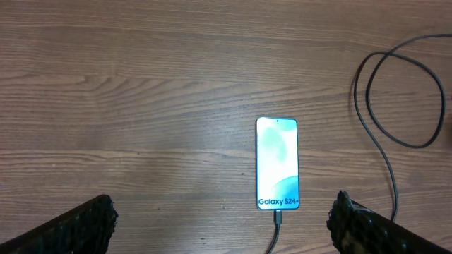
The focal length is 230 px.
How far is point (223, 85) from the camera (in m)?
0.415
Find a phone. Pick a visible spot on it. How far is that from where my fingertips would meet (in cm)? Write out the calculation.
Where the fingertips would meet: pixel (224, 208), depth ~ 9.5 cm
Phone: pixel (277, 135), depth ~ 40.8 cm
Forward = object depth - fingertip depth = 40.8 - 9.5 = 31.3 cm
Right of the fingertips ~ 9.1 cm
Down from the fingertips ~ -2.0 cm
Total distance = sqrt(forward**2 + right**2 + down**2) = sqrt(31.3**2 + 9.1**2 + (-2.0)**2) = 32.7 cm
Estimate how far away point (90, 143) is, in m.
0.368
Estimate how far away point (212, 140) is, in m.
0.398
